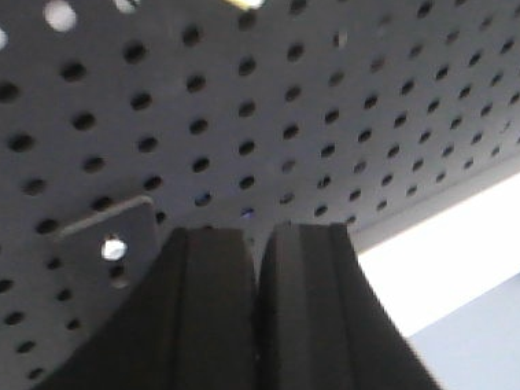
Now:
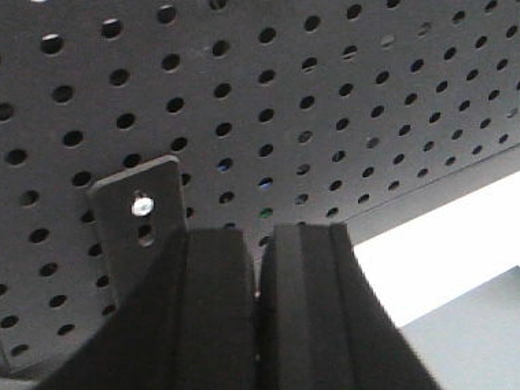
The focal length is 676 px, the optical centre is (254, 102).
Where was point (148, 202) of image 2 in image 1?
[120, 245]
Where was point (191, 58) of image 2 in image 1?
[163, 96]
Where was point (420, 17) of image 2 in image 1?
[411, 38]
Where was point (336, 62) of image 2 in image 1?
[322, 90]
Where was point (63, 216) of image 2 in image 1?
[28, 265]
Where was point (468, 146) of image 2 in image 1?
[459, 162]
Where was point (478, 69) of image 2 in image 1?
[470, 86]
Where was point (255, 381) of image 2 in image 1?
on the gripper
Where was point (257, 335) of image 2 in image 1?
on the gripper
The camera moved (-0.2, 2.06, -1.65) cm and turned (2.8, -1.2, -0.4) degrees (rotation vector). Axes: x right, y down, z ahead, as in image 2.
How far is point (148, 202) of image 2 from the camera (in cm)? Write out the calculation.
Match in image 1: (120, 245)
Lens distortion: small
Corrected for the turn = (120, 245) rotated by (-2.8, 1.2, 0.4) degrees = (132, 278)
Parallax in y = 278 - 202 = 76 px
Pixels from centre = 278 - 102 = 176 px
Depth = (focal length * move down - pixels from centre * move ahead) / parallax = (676 * 2.06 - 176 * (-1.65)) / 76 = (1392.56 - (-290.4)) / 76 = 1682.96 / 76 = 22.1 cm
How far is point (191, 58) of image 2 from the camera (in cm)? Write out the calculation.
Match in image 1: (163, 96)
Lens distortion: small
Corrected for the turn = (163, 96) rotated by (-2.8, 1.2, 0.4) degrees = (177, 128)
Parallax in y = 128 - 58 = 70 px
Pixels from centre = 128 - 102 = 26 px
Depth = (focal length * move down - pixels from centre * move ahead) / parallax = (676 * 2.06 - 26 * (-1.65)) / 70 = (1392.56 - (-42.9)) / 70 = 1435.46 / 70 = 20.5 cm
